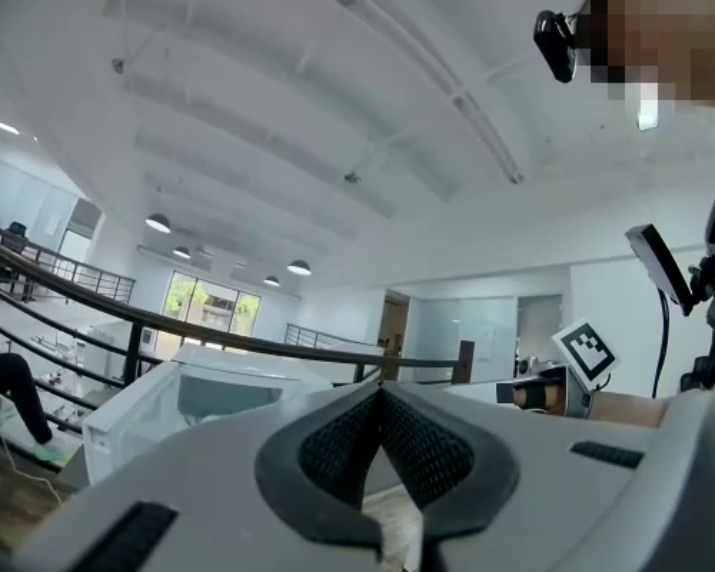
Q1. Does the camera see the point at 351,155 at a greater distance than the point at 316,222?
A1. Nope

Q2. Give me the range from the camera to the microwave at 203,393.
A2. ~64 centimeters

Q3. Say the depth of the point at 325,341.
A3. ~577 centimeters

Q4. Guess how far the point at 222,269 is from the lens.
A4. ~625 centimeters

Q5. Find the distance between the point at 352,200 and the camera.
A5. ~429 centimeters

Q6. Give me the direct distance from the point at 222,269 to the microwave at 203,393.
A6. ~675 centimeters

